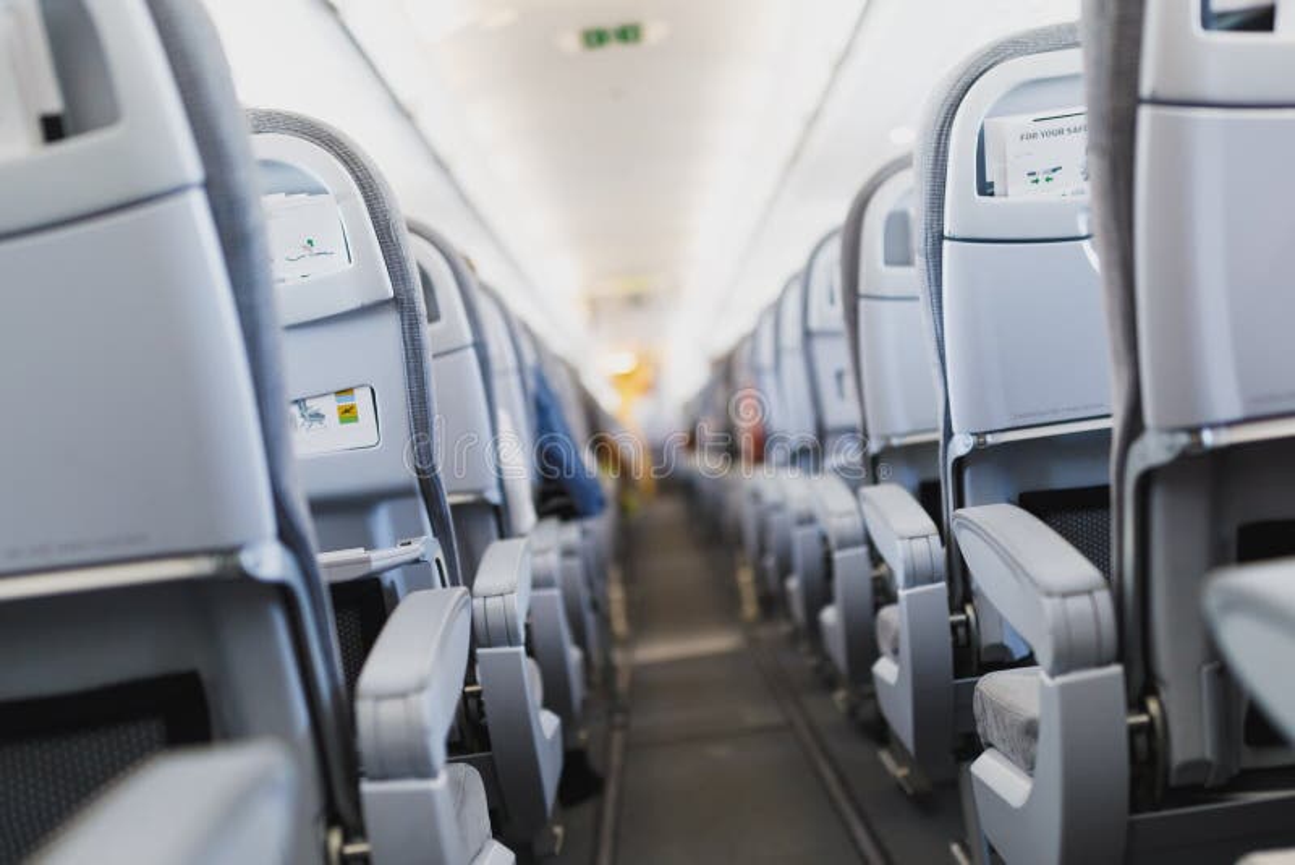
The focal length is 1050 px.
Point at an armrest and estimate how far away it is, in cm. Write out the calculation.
Pixel: (413, 684)
Edges: (386, 778), (441, 588)
Size in the image = sqrt((441 - 386)**2 + (778 - 588)**2) = 198 px
Physical size ~ 15.7 cm
Depth = focal length * physical size / size in the image = 1050 * 15.7 / 198 = 83.3 cm
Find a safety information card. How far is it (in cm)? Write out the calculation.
Pixel: (1036, 154)
Edges: (985, 159), (1086, 149)
Size in the image = sqrt((1086 - 985)**2 + (159 - 149)**2) = 101 px
Physical size ~ 11.6 cm
Depth = focal length * physical size / size in the image = 1050 * 11.6 / 101 = 120.6 cm
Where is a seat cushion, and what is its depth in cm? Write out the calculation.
Pixel: (1009, 713)
Edges: (1004, 671), (1019, 766)
Size in the image = sqrt((1019 - 1004)**2 + (766 - 671)**2) = 96 px
Physical size ~ 9.3 cm
Depth = focal length * physical size / size in the image = 1050 * 9.3 / 96 = 101.7 cm
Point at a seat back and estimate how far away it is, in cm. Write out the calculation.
Pixel: (1017, 297)
Edges: (1007, 39), (1022, 647)
Size in the image = sqrt((1022 - 1007)**2 + (647 - 39)**2) = 608 px
Physical size ~ 68.7 cm
Depth = focal length * physical size / size in the image = 1050 * 68.7 / 608 = 118.6 cm
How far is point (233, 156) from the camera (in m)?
0.76
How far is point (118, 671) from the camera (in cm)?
81.4
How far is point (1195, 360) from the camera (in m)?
0.79
